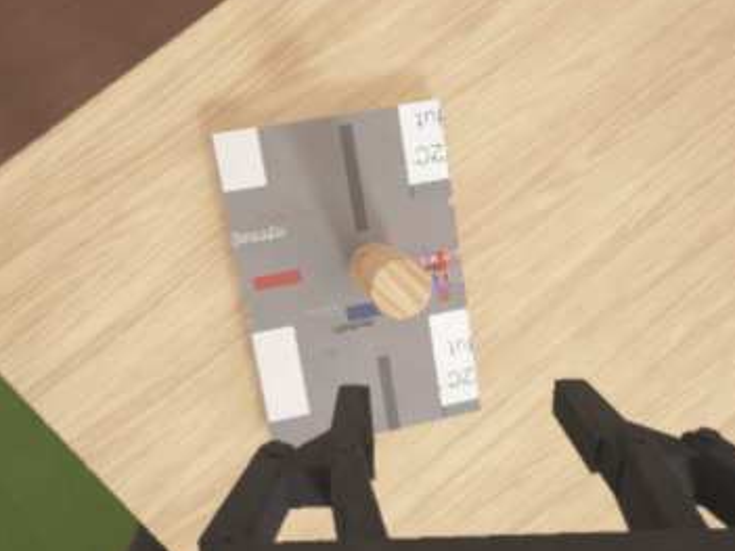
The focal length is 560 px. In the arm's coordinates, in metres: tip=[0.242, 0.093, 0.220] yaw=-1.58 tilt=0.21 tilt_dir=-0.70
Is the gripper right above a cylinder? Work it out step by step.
Cylinder: at (390, 279)
Where the gripper would land: (346, 271)
Offset right in the picture ≈ 0.013 m
Offset up in the picture ≈ 0.007 m
Picture right, in the arm's axes = (cos(yaw), sin(yaw)) = (cos(-1.58), sin(-1.58)) = (-0.009, -1.000)
Picture up, in the arm's axes = (-sin(yaw), cos(yaw)) = (1.000, -0.009)
Move = offset right × picture right + offset up × picture up = 0.013 × (-0.009, -1.000) + 0.007 × (1.000, -0.009) = (0.007, -0.013) m
New position = tip + move = (0.242, 0.093) + (0.007, -0.013) = (0.249, 0.080) m
Length of the move = √(0.007² + (-0.013)²) = 0.015 m
Lined up (within 0.02 m)? 0.015 < 0.02, so yes
